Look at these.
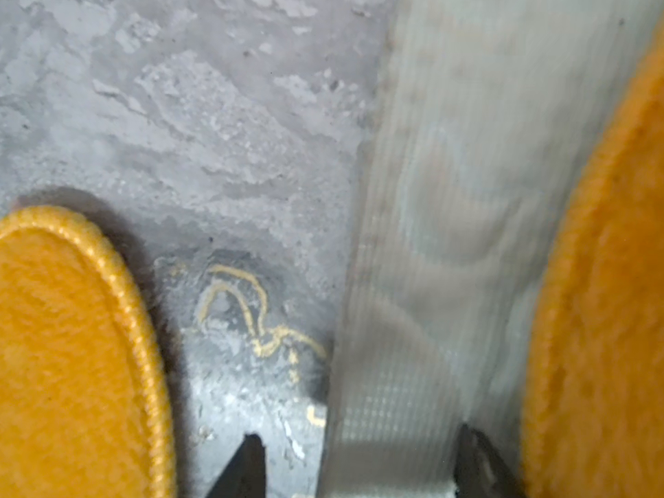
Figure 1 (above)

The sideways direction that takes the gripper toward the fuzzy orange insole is left.
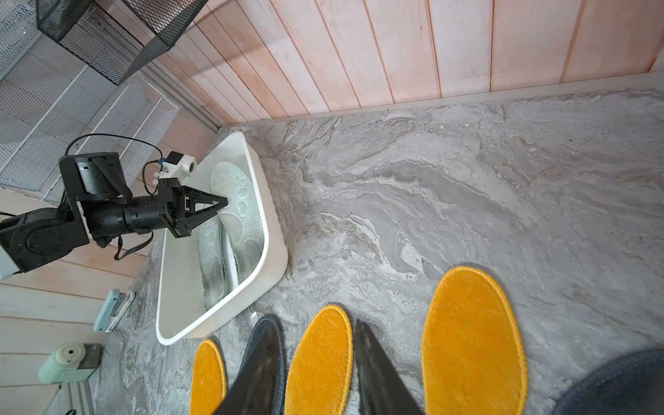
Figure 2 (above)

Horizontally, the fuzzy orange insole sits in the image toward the right.
